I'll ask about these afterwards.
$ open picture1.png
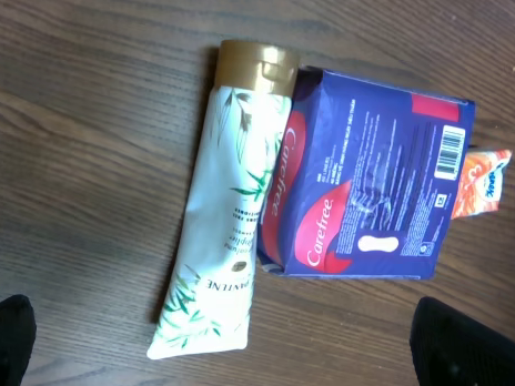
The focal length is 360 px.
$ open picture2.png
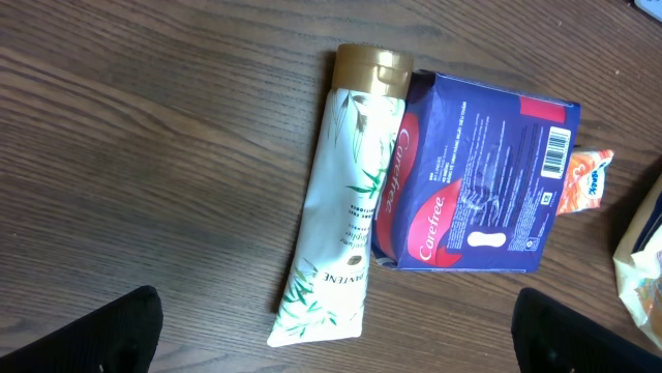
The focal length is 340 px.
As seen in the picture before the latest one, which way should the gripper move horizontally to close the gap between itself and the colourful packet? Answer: Right
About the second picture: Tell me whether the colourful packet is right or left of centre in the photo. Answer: Right
